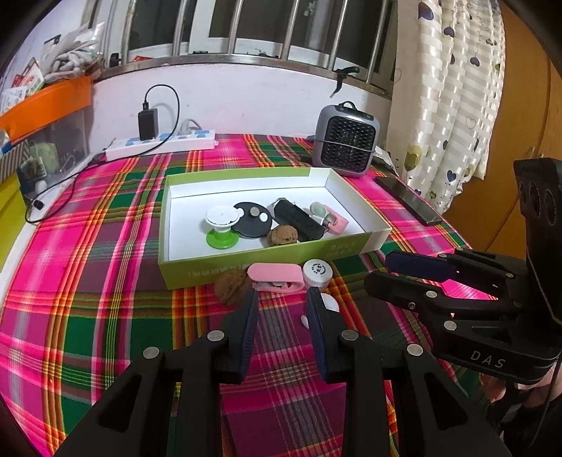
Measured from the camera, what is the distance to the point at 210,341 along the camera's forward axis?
73 millimetres

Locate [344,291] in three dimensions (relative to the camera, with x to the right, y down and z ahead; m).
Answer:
(0.060, 0.051, 0.197)

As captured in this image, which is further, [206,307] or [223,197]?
[223,197]

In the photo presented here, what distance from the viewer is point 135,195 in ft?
0.841

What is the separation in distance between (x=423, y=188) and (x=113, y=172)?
1.052 meters

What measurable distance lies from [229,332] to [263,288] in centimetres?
9.7

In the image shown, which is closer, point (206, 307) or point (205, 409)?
point (205, 409)

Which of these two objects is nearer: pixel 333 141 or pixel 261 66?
pixel 333 141

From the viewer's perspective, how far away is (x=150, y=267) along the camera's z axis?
17.8 centimetres

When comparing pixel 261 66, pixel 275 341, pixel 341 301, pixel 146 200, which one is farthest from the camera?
pixel 261 66

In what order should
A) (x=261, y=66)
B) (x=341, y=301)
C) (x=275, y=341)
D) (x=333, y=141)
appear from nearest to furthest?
1. (x=275, y=341)
2. (x=341, y=301)
3. (x=333, y=141)
4. (x=261, y=66)

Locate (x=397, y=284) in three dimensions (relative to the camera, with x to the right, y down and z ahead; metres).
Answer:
(0.072, 0.029, 0.119)

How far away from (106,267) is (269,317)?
0.170 metres

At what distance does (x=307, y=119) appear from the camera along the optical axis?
21.38 inches

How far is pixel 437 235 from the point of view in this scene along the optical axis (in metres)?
0.312

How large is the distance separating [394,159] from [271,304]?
55.9 cm

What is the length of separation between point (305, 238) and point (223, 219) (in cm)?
8.8

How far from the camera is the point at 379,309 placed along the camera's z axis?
7.35 inches

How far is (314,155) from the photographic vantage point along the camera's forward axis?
0.384m

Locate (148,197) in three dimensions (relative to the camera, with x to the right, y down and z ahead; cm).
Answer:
(-18.3, -5.7, 25.4)

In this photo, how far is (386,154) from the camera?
500 mm

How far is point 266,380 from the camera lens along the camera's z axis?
0.127 m

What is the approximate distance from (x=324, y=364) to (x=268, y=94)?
582 mm
